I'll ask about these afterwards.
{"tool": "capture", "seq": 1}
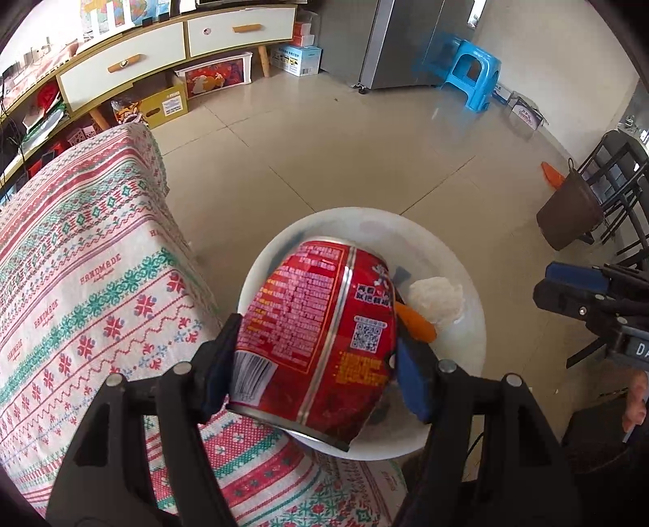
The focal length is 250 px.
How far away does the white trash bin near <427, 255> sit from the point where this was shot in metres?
0.204
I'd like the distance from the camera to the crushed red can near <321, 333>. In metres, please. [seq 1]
0.091
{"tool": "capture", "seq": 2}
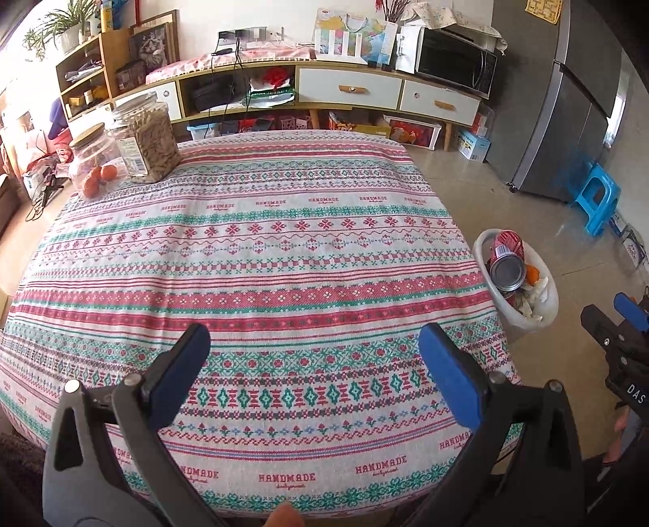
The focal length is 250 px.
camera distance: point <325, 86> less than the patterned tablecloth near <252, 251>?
no
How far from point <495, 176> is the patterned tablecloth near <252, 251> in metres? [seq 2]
1.473
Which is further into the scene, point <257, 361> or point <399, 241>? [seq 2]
point <399, 241>
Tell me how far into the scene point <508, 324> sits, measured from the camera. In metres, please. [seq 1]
0.502
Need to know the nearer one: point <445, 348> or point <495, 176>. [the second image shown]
point <445, 348>
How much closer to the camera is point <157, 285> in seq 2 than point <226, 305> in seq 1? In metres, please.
0.221
